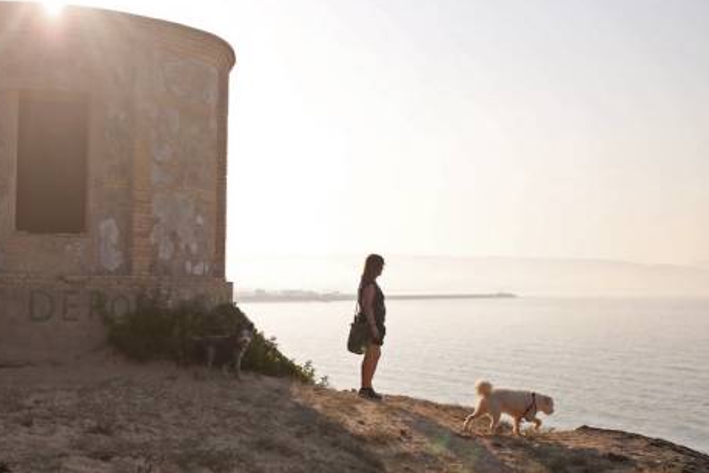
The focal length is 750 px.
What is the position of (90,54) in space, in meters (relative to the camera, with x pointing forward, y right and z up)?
(11.76, -4.23, 2.91)

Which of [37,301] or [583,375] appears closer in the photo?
[37,301]

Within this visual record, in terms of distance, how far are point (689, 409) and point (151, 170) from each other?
24213 millimetres

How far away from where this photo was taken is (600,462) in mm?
9757

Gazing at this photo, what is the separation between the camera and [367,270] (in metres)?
11.5

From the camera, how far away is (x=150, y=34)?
40.3 ft

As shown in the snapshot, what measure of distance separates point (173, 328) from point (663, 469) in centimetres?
717

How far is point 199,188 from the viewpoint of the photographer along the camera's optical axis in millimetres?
12969

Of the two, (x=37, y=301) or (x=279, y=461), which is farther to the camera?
(x=37, y=301)

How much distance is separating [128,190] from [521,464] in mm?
7271

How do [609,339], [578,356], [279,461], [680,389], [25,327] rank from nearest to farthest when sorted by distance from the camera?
[279,461] < [25,327] < [680,389] < [578,356] < [609,339]

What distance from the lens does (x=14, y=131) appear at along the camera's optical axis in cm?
1132

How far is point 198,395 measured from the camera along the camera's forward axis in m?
9.77

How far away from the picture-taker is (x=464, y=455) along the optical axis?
9405mm

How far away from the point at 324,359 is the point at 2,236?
1240 inches

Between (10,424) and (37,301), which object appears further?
(37,301)

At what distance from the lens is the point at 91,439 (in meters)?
6.83

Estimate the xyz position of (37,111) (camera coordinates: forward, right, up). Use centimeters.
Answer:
(1314, -571, 225)

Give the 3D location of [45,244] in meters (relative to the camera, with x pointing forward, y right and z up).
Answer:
(11.37, -4.84, -0.12)

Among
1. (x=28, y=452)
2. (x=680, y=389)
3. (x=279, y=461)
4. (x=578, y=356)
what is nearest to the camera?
(x=28, y=452)

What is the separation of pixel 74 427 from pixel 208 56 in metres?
7.82

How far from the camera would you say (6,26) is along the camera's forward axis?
11355 mm

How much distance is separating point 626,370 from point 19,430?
3835cm
